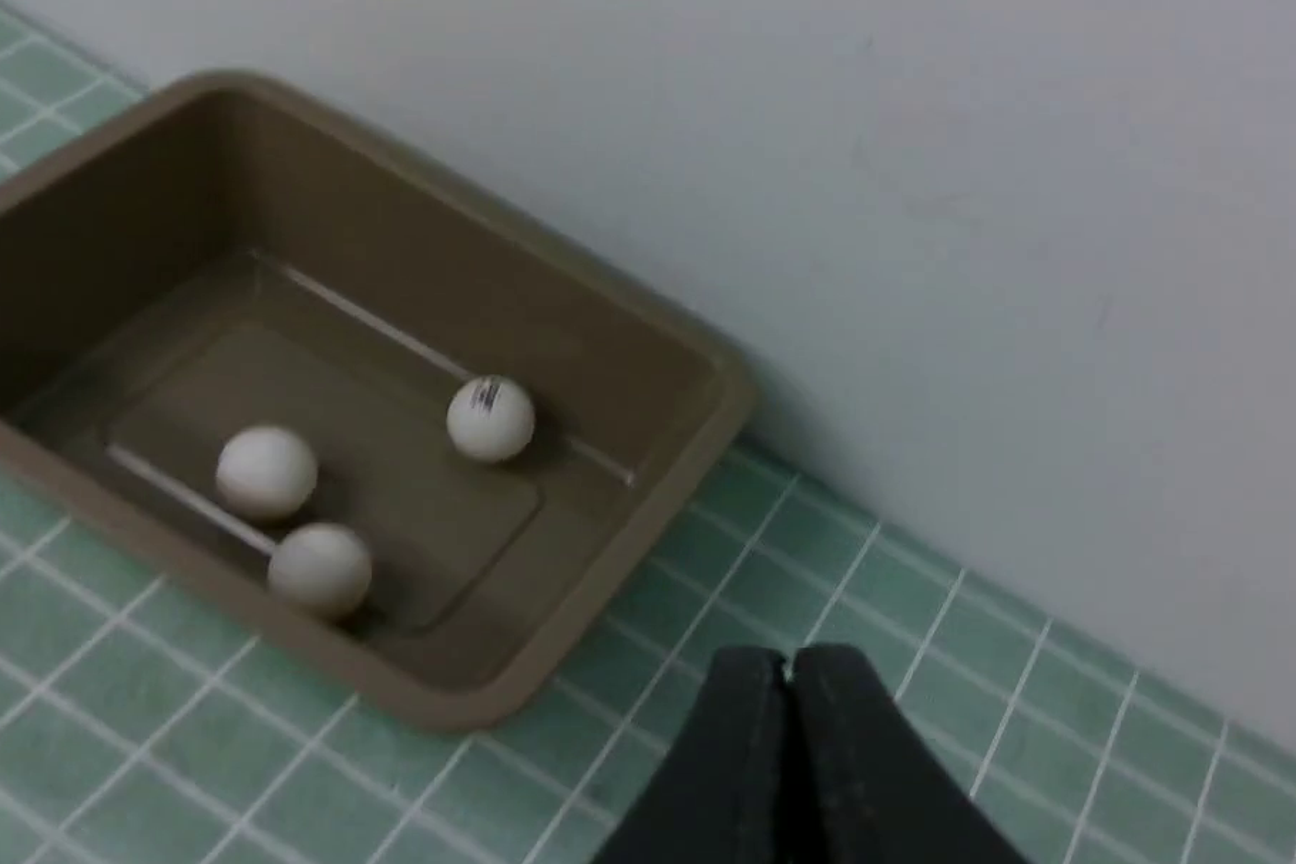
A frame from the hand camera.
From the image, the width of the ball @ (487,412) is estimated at 36 millimeters.
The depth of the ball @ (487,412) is 547 millimeters.
